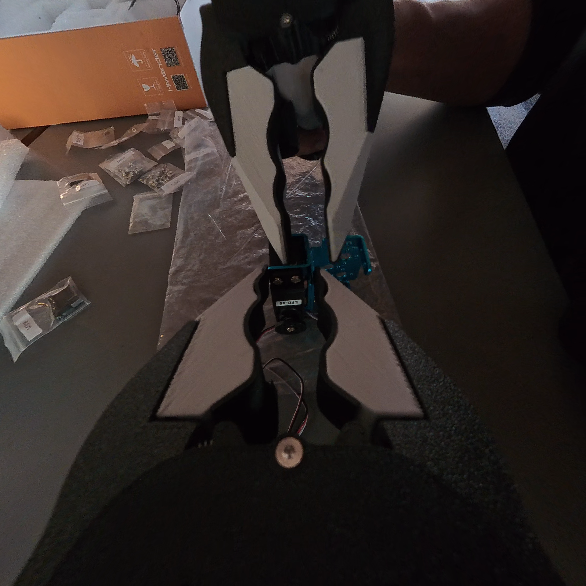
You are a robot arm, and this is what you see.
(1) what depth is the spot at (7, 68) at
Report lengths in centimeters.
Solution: 28.6 centimeters.
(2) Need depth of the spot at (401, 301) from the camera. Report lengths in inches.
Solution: 7.4 inches.
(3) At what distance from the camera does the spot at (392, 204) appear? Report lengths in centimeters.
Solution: 23.5 centimeters.
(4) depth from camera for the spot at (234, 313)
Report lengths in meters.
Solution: 0.097 meters.
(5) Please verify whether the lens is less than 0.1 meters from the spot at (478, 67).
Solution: No.
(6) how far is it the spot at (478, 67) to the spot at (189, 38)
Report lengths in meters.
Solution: 0.319 meters.
